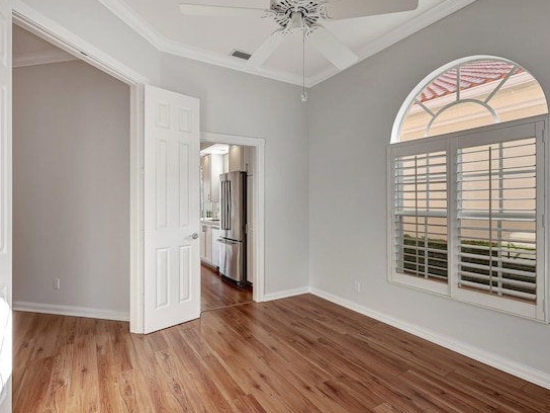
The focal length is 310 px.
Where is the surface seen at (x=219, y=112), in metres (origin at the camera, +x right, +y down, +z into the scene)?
(-0.69, -1.18, 3.91)

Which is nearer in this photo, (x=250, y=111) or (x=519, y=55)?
(x=519, y=55)

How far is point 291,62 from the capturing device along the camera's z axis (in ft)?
12.9

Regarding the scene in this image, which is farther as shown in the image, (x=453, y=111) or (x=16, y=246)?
(x=16, y=246)

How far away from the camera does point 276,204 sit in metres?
4.31

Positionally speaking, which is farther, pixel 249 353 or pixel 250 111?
pixel 250 111

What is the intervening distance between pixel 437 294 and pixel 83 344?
132 inches

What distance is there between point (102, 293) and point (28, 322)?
78 centimetres

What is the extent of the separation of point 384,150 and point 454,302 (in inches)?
65.6

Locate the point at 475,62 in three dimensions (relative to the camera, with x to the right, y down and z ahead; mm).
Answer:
(1762, -1264, 2706)

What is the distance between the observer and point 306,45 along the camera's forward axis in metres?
3.47

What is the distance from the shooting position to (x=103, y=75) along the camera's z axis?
141 inches

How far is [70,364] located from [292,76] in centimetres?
407

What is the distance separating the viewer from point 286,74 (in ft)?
14.0

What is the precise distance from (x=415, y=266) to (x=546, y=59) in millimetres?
1975

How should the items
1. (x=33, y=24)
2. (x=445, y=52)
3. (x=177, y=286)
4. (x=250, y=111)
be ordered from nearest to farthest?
(x=33, y=24), (x=445, y=52), (x=177, y=286), (x=250, y=111)

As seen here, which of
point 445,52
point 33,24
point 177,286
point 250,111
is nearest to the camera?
point 33,24

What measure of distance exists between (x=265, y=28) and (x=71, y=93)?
2.38 metres

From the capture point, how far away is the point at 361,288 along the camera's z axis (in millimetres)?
3714

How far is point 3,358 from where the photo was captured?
5.64 ft

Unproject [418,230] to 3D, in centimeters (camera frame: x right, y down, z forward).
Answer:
(143, 24, 306)

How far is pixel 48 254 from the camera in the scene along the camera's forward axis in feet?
12.1

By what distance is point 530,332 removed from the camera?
2.29 m
